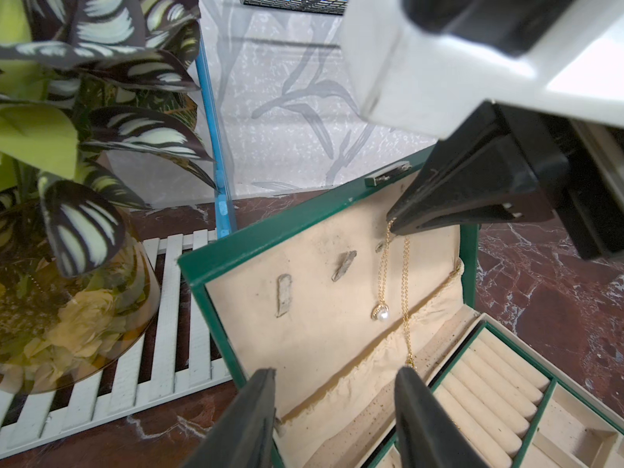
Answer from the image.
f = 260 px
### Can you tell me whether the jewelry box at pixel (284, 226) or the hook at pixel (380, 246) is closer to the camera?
the jewelry box

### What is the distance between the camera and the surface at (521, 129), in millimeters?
approximately 87 mm

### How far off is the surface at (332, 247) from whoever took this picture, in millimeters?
approximately 159 mm

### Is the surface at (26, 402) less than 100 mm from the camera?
no

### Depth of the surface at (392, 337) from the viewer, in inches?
approximately 8.0 in

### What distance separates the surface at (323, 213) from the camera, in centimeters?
approximately 13.7 cm

